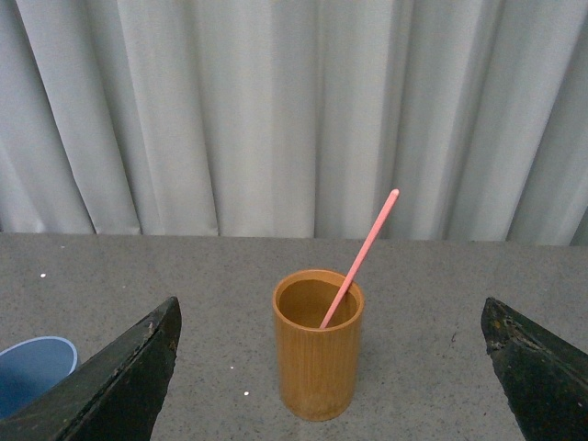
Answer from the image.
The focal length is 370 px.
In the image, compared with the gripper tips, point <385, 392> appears lower.
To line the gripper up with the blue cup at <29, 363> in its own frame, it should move 22.4 centimetres left and 17.6 centimetres down.
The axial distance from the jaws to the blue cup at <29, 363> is 12.2 centimetres.
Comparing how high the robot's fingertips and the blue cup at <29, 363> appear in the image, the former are higher.
